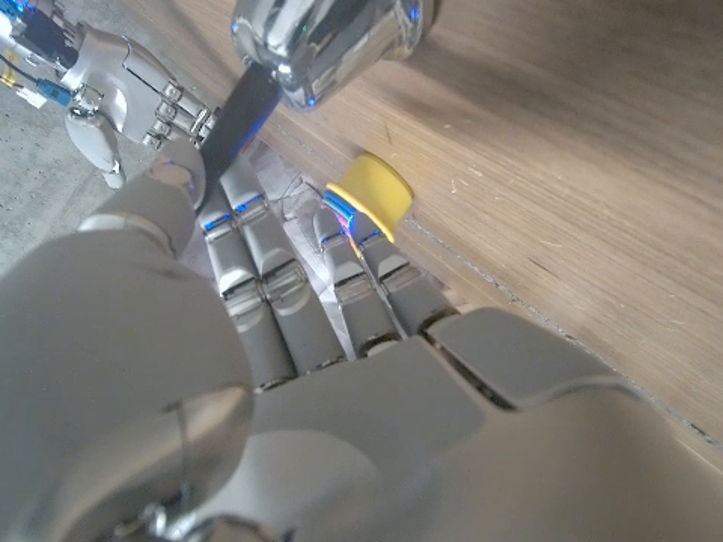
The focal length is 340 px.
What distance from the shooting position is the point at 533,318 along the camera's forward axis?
40.6cm

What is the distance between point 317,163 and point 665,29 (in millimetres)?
495

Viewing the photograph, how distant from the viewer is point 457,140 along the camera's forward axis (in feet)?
0.650

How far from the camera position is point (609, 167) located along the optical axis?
0.140 metres

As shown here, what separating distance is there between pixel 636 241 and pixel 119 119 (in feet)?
1.489

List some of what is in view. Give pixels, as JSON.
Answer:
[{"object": "bell", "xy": [327, 38]}]

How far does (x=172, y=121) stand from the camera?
0.386m

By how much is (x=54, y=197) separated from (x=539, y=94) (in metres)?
1.009

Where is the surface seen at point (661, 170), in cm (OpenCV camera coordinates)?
(9.8, -3.0, 12.6)

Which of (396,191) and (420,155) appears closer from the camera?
(420,155)

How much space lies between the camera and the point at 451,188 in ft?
0.857

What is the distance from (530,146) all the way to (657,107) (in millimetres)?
53

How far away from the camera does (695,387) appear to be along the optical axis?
259 mm

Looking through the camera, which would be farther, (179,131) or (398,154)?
(179,131)

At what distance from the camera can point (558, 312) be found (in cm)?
32.9

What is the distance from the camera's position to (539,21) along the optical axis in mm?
109

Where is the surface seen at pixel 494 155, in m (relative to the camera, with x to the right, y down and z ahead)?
(0.067, -0.054, 0.185)

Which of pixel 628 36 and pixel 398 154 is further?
pixel 398 154
